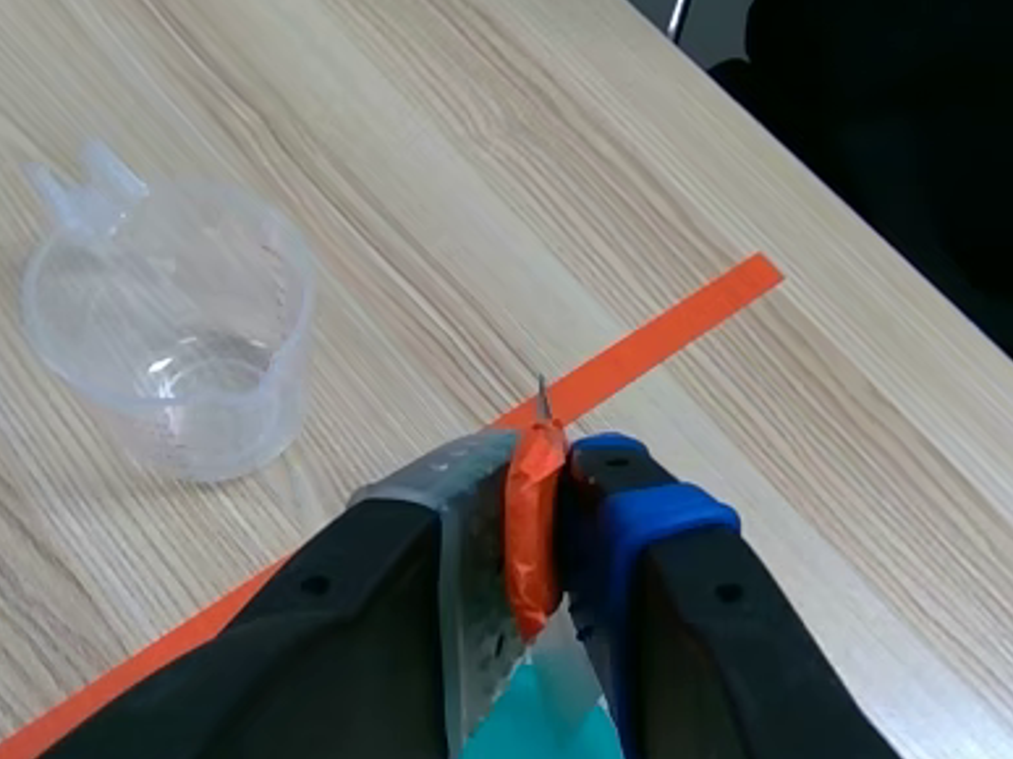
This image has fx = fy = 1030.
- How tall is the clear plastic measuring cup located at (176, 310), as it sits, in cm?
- 8.7 cm.
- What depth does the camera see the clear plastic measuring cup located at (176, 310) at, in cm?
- 41.9 cm.
